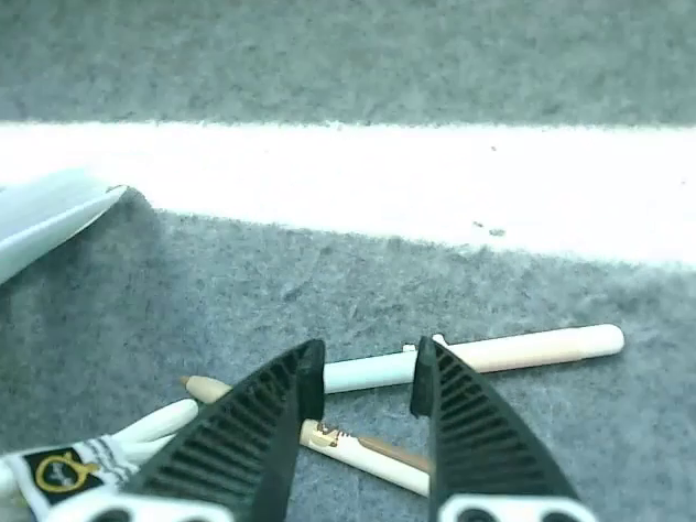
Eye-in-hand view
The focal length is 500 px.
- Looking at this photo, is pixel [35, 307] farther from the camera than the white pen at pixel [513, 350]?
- Yes.
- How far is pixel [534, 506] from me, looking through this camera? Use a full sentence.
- Pixel [534, 506] lies at roughly 2.9 inches from the camera.
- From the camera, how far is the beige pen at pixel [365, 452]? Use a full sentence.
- The estimated depth of the beige pen at pixel [365, 452] from the camera is 7.7 inches.
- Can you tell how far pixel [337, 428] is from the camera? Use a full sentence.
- The depth of pixel [337, 428] is 8.2 inches.
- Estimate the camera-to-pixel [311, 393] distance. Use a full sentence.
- From the viewpoint of this photo, pixel [311, 393] is 4.7 inches away.
